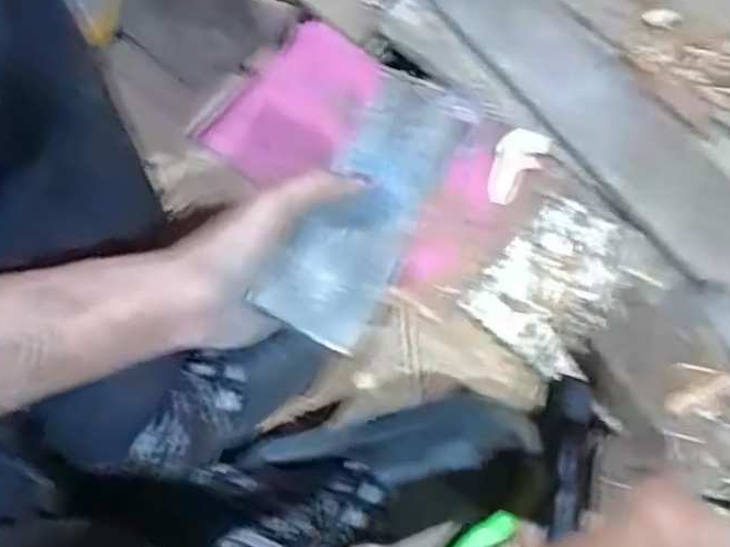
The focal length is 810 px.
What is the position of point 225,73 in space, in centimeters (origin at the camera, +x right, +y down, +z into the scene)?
(-14.6, -21.1, 86.0)

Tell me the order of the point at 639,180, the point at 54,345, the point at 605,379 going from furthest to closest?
the point at 639,180 > the point at 605,379 > the point at 54,345

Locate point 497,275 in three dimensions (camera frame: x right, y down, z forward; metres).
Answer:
(0.127, 0.002, 0.769)

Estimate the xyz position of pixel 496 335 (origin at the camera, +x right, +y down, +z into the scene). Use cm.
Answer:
(12.4, 5.8, 75.7)

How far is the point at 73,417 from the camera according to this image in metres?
0.604

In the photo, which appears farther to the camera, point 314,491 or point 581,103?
point 581,103

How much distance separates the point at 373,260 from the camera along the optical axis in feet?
1.563

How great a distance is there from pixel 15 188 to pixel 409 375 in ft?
1.210

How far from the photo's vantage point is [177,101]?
0.865m

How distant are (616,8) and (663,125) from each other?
0.139 metres

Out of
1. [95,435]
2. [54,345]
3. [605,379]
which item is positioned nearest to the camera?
[54,345]

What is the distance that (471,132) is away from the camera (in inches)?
31.81

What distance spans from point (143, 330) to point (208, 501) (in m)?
0.204

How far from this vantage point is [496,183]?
2.611ft

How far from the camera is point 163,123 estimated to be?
0.842 meters

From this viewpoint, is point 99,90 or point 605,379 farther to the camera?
point 605,379

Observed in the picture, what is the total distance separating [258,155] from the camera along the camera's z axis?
0.841 meters

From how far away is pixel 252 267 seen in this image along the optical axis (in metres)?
0.453

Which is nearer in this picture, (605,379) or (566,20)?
(605,379)

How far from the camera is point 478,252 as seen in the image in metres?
0.777

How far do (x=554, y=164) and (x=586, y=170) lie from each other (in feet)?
0.106

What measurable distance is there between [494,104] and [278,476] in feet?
1.403

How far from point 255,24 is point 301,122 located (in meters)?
0.138
